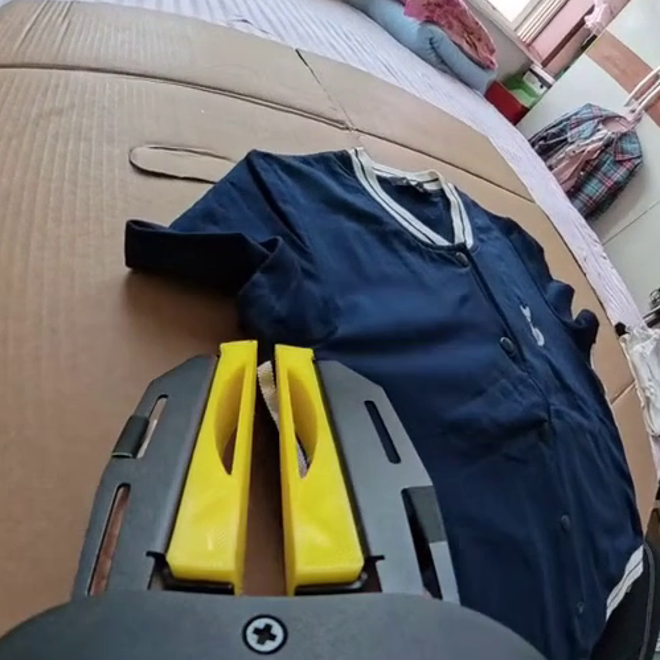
I want to know how far the spot at pixel (x=24, y=495) is from the camera.
Answer:
14.4 centimetres
Which one's nearer, the spot at pixel (x=463, y=82) or the spot at pixel (x=430, y=251)?
Answer:
The spot at pixel (x=430, y=251)
How far is the spot at pixel (x=114, y=250) away from the spot at pixel (x=42, y=341)?
Answer:
9.3 centimetres
Give me the range from the camera to the spot at pixel (x=49, y=60).
Answer:
31.1 centimetres
